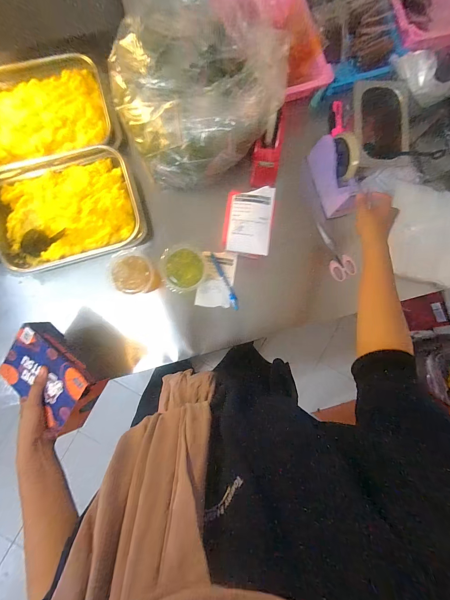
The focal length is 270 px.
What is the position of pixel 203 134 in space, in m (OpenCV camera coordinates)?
(-0.039, -0.300, 0.481)

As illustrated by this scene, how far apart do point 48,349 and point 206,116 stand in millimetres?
514

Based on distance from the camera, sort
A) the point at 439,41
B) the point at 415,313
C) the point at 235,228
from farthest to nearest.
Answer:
the point at 415,313 > the point at 439,41 > the point at 235,228

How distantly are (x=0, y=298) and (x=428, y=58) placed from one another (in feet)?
3.693

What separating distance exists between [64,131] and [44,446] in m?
0.577

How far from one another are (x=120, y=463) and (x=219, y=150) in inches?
20.25

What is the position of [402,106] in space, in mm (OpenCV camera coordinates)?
(352, -382, 526)

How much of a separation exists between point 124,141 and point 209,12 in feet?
0.896

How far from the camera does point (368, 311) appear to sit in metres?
0.418

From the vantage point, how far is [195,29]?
48.4 centimetres

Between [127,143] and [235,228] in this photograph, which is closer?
[235,228]

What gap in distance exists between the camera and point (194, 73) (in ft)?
1.640

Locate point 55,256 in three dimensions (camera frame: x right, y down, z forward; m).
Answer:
(-0.341, -0.088, 0.535)

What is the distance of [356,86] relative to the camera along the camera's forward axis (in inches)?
20.24

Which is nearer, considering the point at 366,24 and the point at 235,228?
the point at 235,228

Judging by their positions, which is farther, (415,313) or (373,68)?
(415,313)

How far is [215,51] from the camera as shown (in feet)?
1.640

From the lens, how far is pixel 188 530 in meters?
0.172

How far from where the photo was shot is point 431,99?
1.780 feet

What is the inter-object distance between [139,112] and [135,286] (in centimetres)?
33.8

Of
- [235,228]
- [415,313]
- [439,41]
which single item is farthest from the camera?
[415,313]

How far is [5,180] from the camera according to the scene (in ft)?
1.722

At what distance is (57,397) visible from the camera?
1.453 feet
